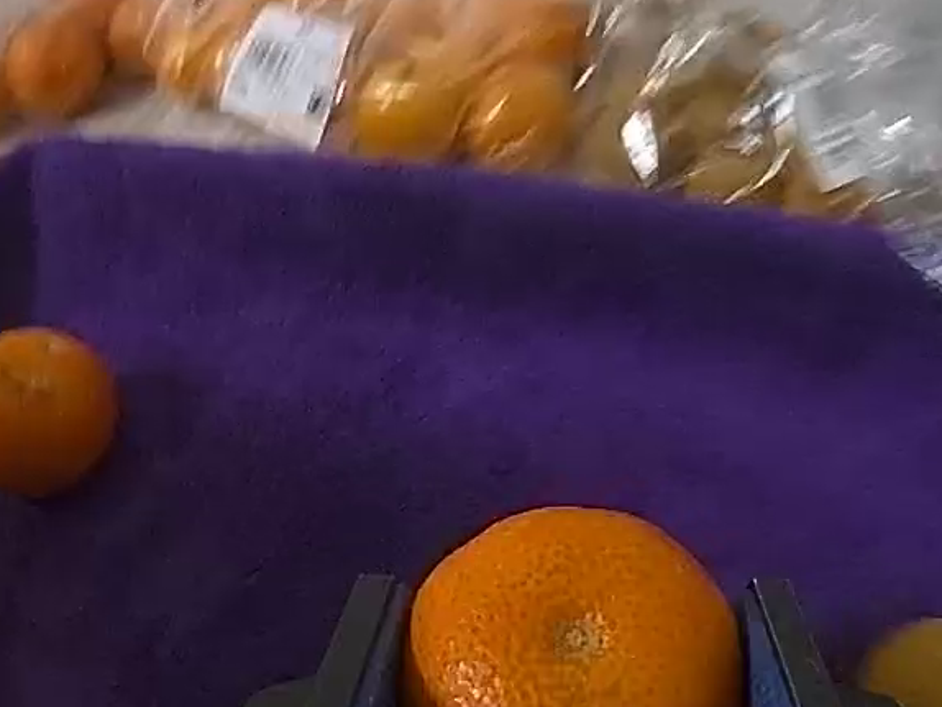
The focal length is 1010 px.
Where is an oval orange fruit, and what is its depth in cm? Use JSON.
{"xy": [575, 678], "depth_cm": 10.0}
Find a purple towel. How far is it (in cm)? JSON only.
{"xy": [356, 360], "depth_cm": 23.9}
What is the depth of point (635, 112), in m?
0.26
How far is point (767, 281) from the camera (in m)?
0.21
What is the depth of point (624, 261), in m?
0.22
